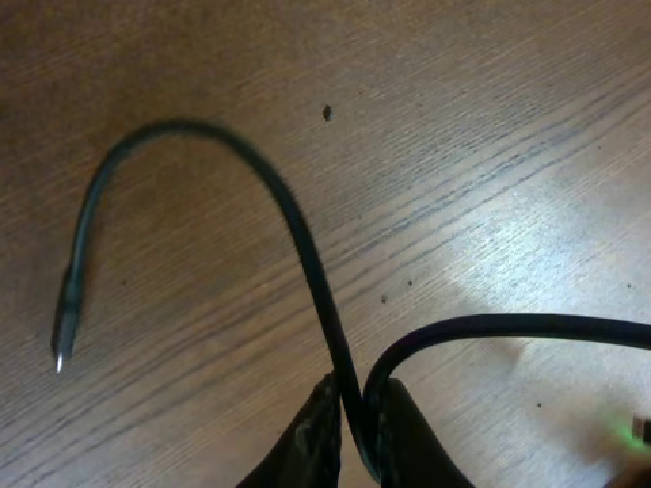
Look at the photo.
Operator: Could you check if pixel x=369, y=286 is closer to the camera than 45 centimeters?
Robot: Yep.
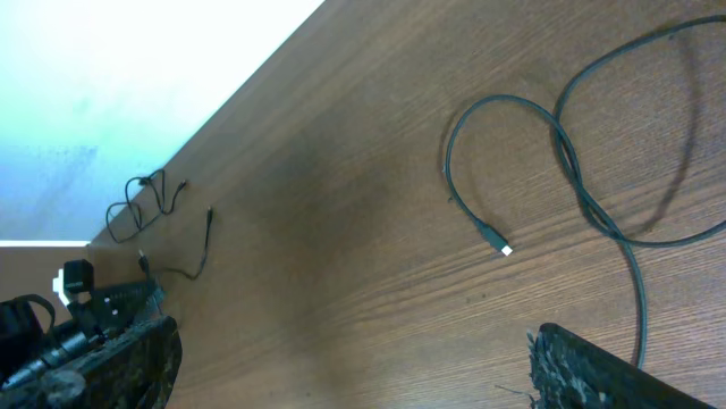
Operator: Could you check if pixel x=329, y=228 is closer to the camera than 85 centimeters?
Robot: Yep.
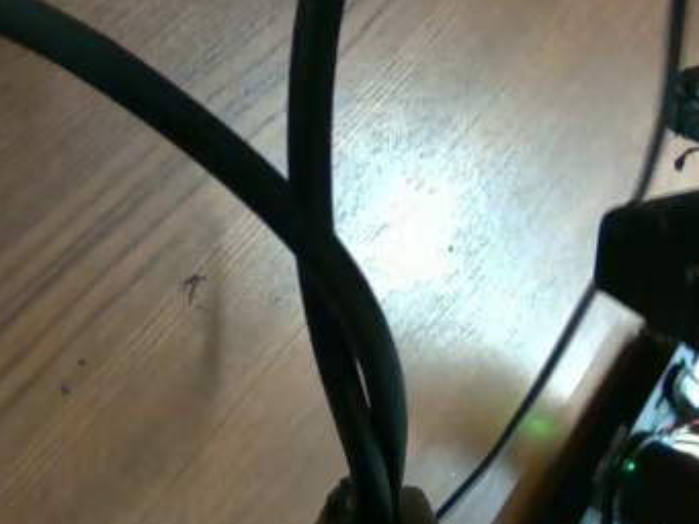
Operator: Could you check if pixel x=109, y=156 is closer to the camera than 30 centimeters?
Robot: Yep.
